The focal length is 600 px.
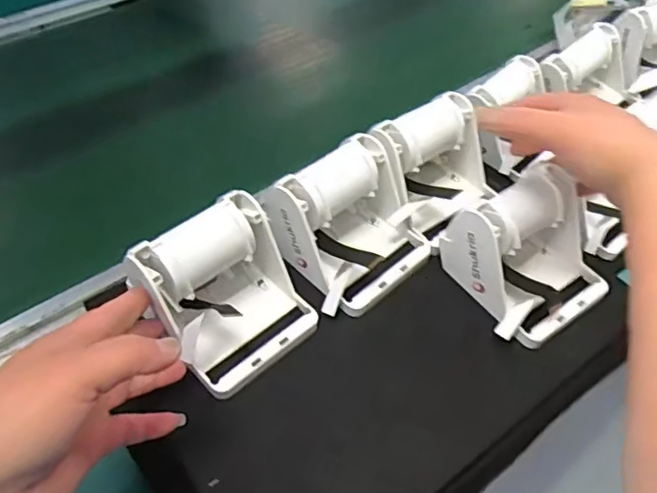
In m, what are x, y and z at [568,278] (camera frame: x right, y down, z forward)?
(0.188, 0.025, 0.470)

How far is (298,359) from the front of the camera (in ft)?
1.342

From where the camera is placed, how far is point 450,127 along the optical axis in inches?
18.99

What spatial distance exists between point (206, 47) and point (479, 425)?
30.34 inches

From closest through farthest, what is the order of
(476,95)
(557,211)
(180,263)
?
(180,263), (557,211), (476,95)

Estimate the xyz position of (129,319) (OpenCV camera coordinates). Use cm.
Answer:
(-11.5, 4.2, 34.6)

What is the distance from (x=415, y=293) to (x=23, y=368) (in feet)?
0.883

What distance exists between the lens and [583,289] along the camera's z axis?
45.7 centimetres

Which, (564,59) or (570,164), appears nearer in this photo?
(570,164)

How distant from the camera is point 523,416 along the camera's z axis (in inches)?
15.68

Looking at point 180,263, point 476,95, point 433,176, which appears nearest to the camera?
point 180,263

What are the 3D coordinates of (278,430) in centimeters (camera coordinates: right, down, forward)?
(-3.1, 11.7, 38.0)

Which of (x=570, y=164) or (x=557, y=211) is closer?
(x=570, y=164)

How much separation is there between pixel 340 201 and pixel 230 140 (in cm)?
62.4

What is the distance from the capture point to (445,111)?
48.4 cm

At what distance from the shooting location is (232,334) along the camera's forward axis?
1.387ft

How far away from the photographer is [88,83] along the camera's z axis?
0.911m

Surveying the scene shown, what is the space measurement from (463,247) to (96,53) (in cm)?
70.7

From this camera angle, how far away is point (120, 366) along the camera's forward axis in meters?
0.273

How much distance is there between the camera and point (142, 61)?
902mm

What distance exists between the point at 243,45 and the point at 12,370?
2.664ft

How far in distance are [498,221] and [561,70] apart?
11.98 inches

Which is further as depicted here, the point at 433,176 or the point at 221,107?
the point at 221,107
